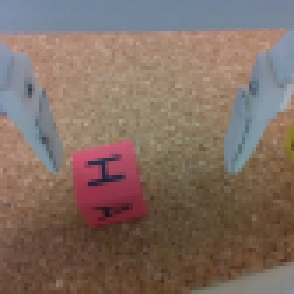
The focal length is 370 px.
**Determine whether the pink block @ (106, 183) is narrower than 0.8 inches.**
no

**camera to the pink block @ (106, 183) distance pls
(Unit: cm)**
Its depth is about 19.2 centimetres.

